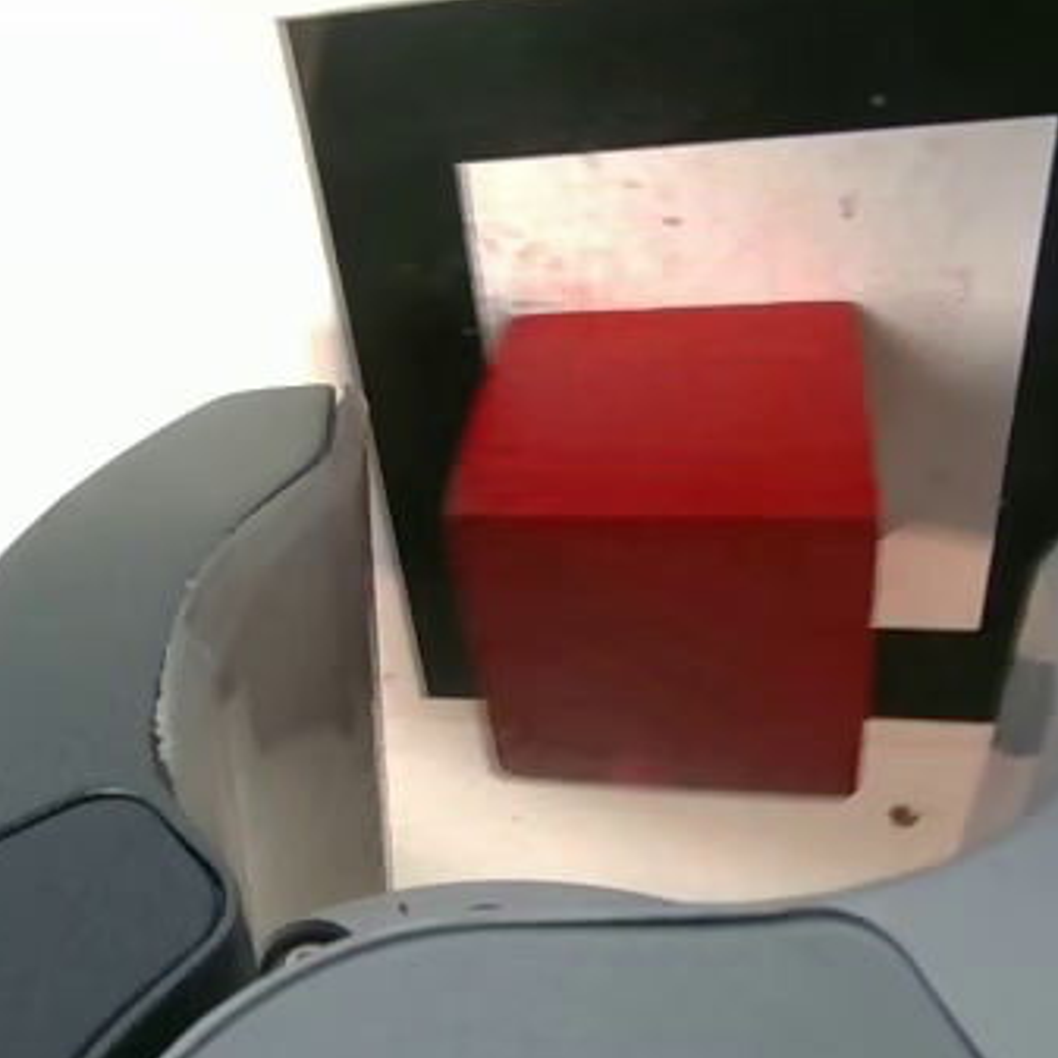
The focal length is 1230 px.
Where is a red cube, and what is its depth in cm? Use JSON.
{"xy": [663, 485], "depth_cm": 11.8}
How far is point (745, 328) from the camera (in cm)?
13.9
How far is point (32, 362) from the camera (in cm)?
17.6
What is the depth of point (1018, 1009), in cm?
5.5
